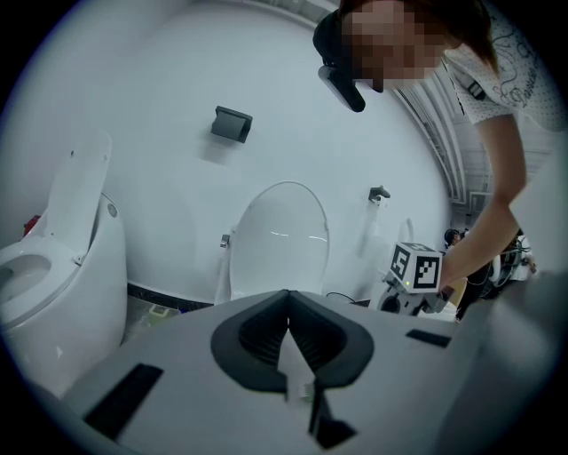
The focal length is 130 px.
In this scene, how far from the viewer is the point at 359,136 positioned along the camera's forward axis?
0.841 meters

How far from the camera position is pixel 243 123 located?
498mm

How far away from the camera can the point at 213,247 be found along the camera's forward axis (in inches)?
24.81

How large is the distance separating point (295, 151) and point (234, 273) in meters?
0.684

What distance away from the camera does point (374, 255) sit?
110.0cm

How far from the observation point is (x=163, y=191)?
1.664 feet

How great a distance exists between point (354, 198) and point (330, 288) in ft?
2.292

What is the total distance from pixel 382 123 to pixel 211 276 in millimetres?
1851

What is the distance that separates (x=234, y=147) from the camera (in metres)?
0.590

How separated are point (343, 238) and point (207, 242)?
86.9 centimetres

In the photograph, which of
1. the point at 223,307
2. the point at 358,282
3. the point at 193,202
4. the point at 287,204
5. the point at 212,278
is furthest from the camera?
the point at 358,282

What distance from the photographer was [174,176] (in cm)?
51.5

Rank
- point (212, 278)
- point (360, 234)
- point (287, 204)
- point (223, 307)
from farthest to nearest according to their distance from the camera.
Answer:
point (360, 234) > point (212, 278) > point (287, 204) > point (223, 307)

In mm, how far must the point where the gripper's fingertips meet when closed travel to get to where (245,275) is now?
326

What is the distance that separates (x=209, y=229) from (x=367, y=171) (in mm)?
1156

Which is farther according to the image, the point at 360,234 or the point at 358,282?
the point at 358,282

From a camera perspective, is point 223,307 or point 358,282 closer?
point 223,307

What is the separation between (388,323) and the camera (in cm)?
4.8

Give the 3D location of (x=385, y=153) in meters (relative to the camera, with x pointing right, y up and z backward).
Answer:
(0.920, 0.678, -0.974)

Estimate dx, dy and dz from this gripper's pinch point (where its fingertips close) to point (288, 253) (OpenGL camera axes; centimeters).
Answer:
(0.3, -3.9, -34.2)

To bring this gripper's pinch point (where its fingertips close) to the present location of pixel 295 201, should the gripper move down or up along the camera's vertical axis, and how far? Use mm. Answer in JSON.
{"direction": "up", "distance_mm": 144}

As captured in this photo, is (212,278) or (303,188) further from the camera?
(212,278)

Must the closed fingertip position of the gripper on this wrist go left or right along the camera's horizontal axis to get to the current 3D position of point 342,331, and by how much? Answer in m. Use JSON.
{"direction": "right", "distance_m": 0.019}

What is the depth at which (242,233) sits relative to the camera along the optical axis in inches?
15.35

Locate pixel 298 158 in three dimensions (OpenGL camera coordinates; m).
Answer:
(0.073, 0.387, -0.710)

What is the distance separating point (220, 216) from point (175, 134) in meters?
0.490

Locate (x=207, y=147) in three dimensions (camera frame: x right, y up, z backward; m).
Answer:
(-0.385, 0.391, -0.545)
